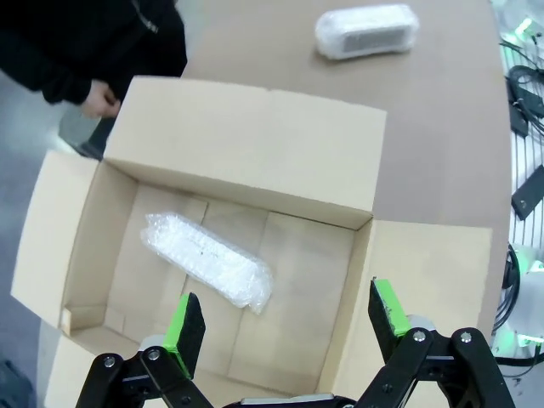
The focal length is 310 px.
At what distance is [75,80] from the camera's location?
527mm

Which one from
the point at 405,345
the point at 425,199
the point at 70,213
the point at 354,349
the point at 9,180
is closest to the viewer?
the point at 405,345

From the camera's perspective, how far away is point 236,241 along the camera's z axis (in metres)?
0.426

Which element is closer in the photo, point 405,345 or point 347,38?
point 405,345

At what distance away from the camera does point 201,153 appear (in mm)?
346

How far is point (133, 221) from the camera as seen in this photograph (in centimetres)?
45.2

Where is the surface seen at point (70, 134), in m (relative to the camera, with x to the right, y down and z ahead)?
(-0.867, -0.315, 1.110)

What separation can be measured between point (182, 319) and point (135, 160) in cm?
29.3

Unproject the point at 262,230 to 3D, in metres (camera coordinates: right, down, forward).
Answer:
(-0.012, 0.032, 0.425)

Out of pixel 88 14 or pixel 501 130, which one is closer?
pixel 501 130

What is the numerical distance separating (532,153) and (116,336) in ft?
3.064

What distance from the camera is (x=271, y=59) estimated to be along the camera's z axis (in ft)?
1.594

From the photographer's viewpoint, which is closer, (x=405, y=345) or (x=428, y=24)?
(x=405, y=345)

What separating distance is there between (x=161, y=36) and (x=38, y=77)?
316 mm

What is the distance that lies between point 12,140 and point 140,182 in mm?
2331

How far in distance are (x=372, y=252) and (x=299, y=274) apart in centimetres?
12.9

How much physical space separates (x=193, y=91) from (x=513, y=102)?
72.6 cm

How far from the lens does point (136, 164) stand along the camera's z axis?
0.360m

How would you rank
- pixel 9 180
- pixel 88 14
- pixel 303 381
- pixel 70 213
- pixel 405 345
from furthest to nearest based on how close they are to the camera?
pixel 9 180 > pixel 88 14 > pixel 303 381 > pixel 70 213 > pixel 405 345

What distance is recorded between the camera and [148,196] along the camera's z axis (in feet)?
1.494

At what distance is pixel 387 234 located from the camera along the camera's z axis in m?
0.303

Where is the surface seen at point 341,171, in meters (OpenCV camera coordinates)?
(0.075, -0.039, 0.322)

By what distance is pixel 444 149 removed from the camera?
0.422 metres
